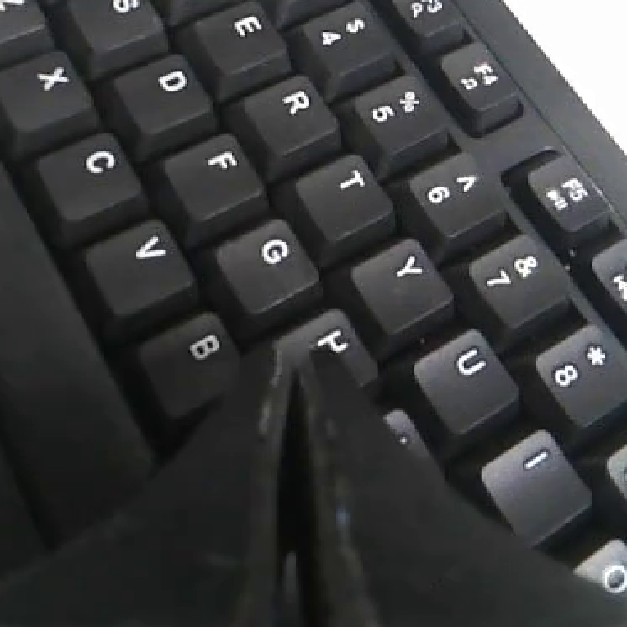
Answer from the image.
What vertical correction in the tool frame aligns the tool tip with the keyboard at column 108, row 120?
38mm up
With 74mm more along my pointing direction, would I still be short of the keyboard? Answer yes or no.
no
Where does the keyboard sit laterally compared with the fingertips?
33mm left
